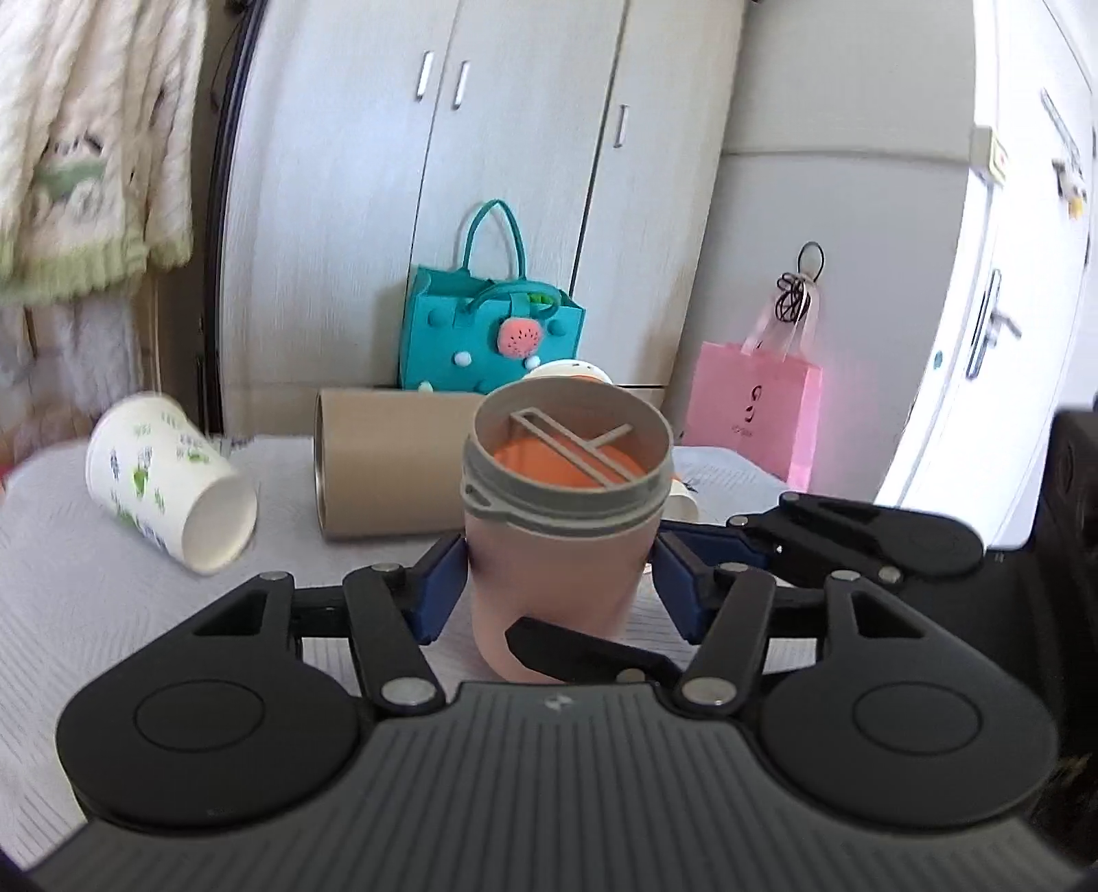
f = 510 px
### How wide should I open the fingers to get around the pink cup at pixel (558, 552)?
roughly 5.0 cm

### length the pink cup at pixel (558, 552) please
roughly 7.2 cm

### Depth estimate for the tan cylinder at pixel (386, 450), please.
roughly 22.7 cm

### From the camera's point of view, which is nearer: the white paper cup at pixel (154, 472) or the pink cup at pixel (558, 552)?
the pink cup

